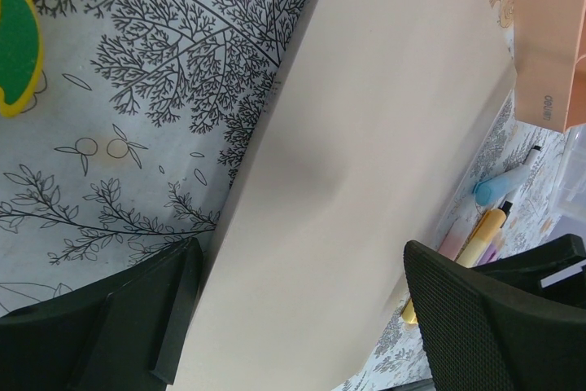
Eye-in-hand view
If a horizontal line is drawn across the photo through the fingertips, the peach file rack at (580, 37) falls above it.
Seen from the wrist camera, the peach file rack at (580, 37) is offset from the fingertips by 18.6 cm to the right.
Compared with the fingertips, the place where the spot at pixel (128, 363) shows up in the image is lower.
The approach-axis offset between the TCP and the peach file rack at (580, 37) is 15.0 cm.
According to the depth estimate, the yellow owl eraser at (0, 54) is 7.5 cm from the camera.
